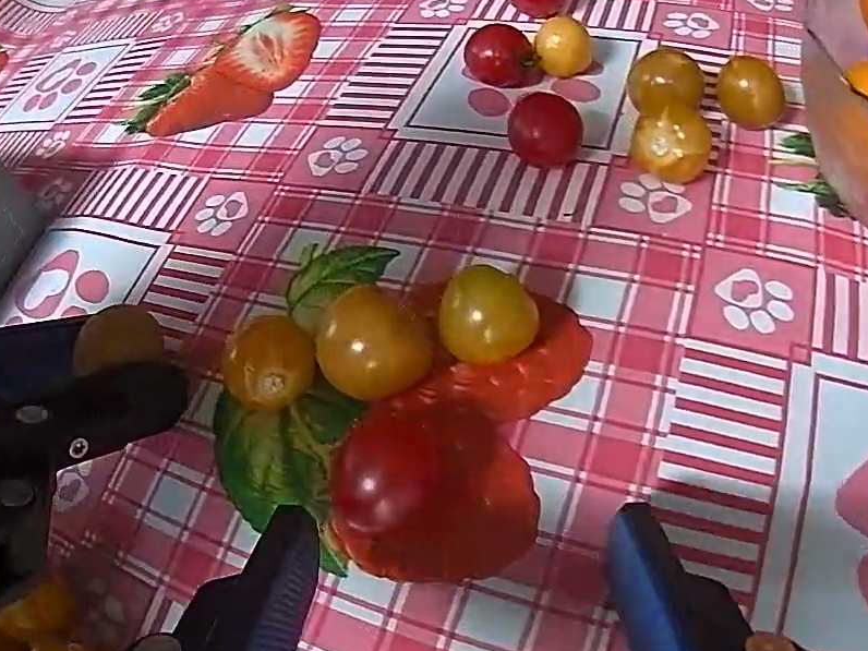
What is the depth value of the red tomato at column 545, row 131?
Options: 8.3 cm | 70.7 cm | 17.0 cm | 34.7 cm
17.0 cm
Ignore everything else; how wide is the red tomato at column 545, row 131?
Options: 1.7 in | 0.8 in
0.8 in
